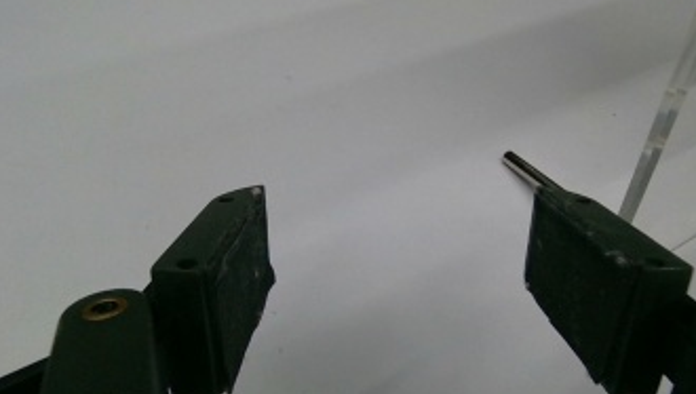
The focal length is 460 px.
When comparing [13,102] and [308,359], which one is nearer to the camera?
[308,359]

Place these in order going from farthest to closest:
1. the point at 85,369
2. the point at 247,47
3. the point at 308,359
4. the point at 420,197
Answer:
the point at 247,47 → the point at 420,197 → the point at 308,359 → the point at 85,369

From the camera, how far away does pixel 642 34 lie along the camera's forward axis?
275mm

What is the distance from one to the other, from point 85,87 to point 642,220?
25.8 cm

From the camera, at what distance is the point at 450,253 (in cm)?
16.5

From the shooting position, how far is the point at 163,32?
0.861 feet

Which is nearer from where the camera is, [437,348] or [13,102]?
[437,348]

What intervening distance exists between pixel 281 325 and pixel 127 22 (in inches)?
8.35

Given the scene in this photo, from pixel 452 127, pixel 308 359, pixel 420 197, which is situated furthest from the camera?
pixel 452 127

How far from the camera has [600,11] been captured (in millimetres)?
292

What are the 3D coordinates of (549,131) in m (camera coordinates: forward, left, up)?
(0.212, -0.095, 0.031)

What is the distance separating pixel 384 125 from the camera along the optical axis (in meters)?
0.214

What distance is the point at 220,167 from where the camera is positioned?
19.4 centimetres

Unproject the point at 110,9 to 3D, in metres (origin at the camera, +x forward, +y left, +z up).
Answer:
(0.276, 0.137, 0.109)

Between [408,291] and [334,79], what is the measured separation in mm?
127

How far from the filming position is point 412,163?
0.197m

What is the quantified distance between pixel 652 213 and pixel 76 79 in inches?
10.67

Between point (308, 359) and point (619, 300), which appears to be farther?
point (308, 359)

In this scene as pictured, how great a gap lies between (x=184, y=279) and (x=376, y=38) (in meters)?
0.222

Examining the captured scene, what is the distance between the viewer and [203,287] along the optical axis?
2.79 inches

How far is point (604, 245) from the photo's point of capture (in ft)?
0.252

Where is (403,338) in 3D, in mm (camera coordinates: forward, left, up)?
(143, -18, -45)
